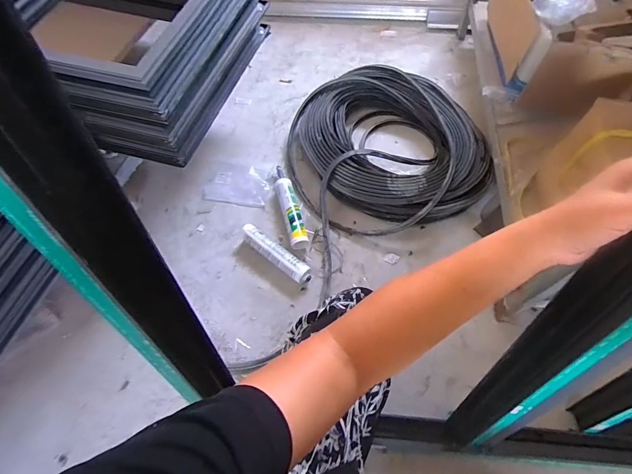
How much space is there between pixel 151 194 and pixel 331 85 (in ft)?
2.179

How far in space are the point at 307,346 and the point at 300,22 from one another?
1.584 m

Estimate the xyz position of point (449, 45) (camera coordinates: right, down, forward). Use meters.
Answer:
(0.541, -0.770, 1.392)

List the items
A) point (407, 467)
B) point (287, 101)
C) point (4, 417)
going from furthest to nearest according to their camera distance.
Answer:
point (287, 101), point (4, 417), point (407, 467)

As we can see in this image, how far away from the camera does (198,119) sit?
2.945 ft

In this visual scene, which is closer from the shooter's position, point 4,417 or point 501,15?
point 4,417

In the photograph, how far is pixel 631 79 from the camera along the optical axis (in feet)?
2.914

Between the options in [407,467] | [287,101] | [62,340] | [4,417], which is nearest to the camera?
[407,467]

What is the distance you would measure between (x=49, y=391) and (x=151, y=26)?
1.088 metres

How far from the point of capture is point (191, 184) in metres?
1.130

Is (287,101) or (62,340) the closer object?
(62,340)

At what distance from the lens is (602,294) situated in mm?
305

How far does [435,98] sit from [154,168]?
2.948ft

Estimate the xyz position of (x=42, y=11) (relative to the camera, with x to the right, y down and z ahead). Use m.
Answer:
(-0.546, -0.455, 0.788)

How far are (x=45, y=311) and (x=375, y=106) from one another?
109.1 cm

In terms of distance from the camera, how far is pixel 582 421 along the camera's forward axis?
74.0 centimetres

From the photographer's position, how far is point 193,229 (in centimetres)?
107.7

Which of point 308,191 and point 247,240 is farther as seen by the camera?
point 308,191

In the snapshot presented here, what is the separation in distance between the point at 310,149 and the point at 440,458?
2.829ft

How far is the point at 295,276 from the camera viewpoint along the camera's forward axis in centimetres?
93.2

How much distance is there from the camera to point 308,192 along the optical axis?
1.109m

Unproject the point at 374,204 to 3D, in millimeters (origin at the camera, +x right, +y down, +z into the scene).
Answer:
(171, -94, 1012)

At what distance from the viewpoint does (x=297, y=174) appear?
1139mm
